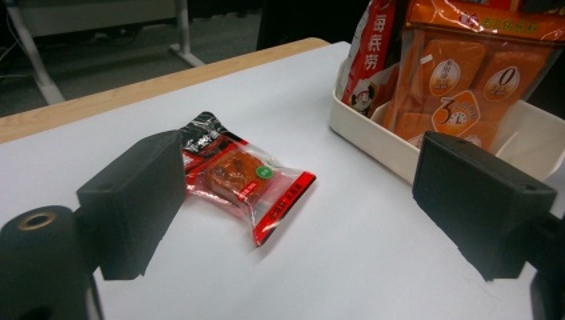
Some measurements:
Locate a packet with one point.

(240, 176)

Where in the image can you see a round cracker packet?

There isn't a round cracker packet in this view.

